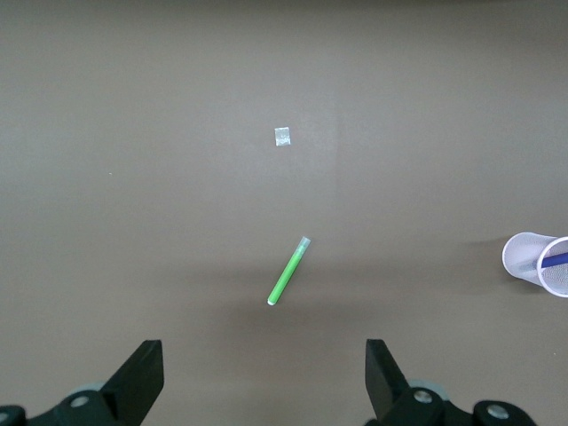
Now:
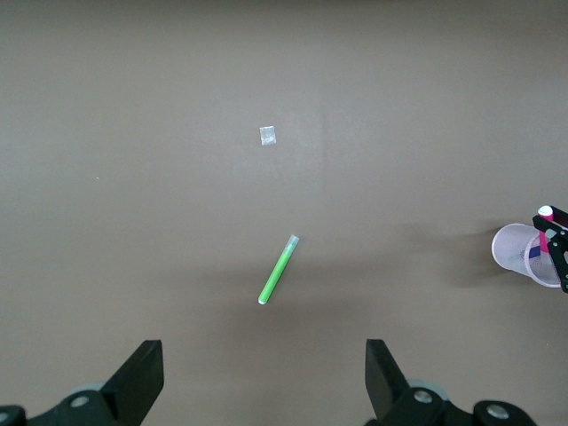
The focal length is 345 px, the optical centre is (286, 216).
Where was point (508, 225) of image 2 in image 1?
[520, 234]
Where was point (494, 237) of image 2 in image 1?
[505, 245]
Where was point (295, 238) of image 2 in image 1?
[307, 240]
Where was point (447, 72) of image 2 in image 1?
[464, 78]
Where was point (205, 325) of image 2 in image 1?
[213, 324]
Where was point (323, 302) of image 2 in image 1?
[332, 304]
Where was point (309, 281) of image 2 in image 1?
[318, 284]
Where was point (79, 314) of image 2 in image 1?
[87, 309]
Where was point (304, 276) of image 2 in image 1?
[314, 278]
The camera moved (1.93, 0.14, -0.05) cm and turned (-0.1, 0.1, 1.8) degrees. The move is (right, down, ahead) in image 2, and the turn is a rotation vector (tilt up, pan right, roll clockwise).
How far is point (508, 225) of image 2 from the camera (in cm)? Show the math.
Same point in image 1: (520, 234)
Lens distortion: small
With the camera's turn undone = (520, 234) rotated by (0.1, -0.1, -1.8) degrees = (520, 226)
Disparity in x = 520 - 508 = 12 px
Pixels from centre = 520 - 286 = 234 px
Depth = (focal length * move right - pixels from centre * move ahead) / disparity = (345 * 1.93 - 234 * (-0.05)) / 12 = (665.85 - (-11.7)) / 12 = 677.55 / 12 = 56.5 cm
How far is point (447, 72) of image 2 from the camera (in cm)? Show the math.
Same point in image 1: (464, 78)
Lens distortion: small
With the camera's turn undone = (464, 78) rotated by (0.1, -0.1, -1.8) degrees = (459, 72)
Disparity in x = 459 - 447 = 12 px
Pixels from centre = 459 - 286 = 173 px
Depth = (focal length * move right - pixels from centre * move ahead) / disparity = (345 * 1.93 - 173 * (-0.05)) / 12 = (665.85 - (-8.65)) / 12 = 674.5 / 12 = 56.2 cm
